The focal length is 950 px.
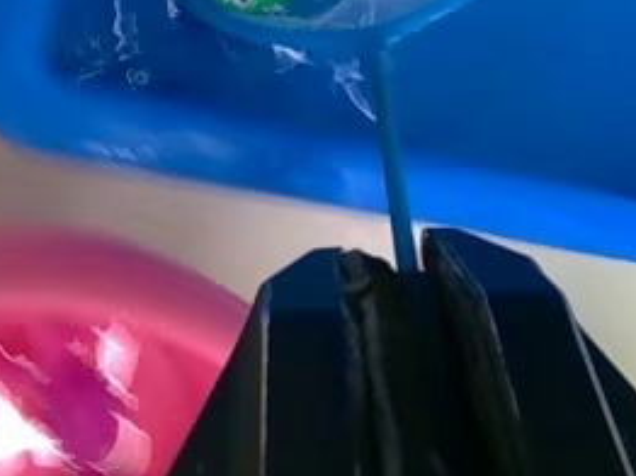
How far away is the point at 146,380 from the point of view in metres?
0.19

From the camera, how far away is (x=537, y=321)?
0.07 metres

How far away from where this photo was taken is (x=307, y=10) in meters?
0.18

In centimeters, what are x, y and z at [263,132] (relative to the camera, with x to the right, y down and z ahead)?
(-0.8, -1.5, 13.6)

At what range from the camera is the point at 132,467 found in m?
0.19

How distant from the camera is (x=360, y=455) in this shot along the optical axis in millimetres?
61

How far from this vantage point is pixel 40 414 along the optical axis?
186 mm

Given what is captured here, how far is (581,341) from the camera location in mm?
70

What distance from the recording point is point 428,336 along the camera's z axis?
76mm

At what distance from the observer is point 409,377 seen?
0.07 meters
